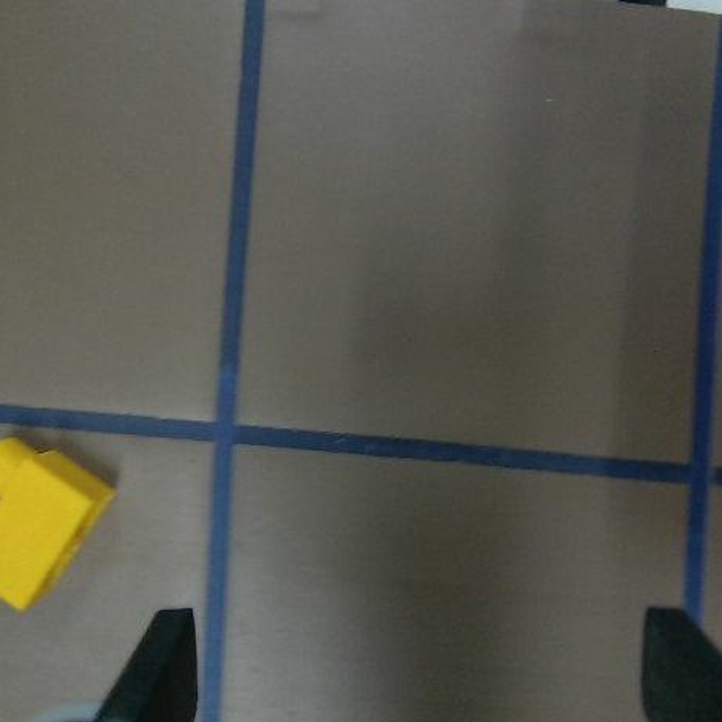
| the yellow block left/right of gripper | Left |
| fingers to the yellow block forward along the tool axis | 17.2 centimetres |
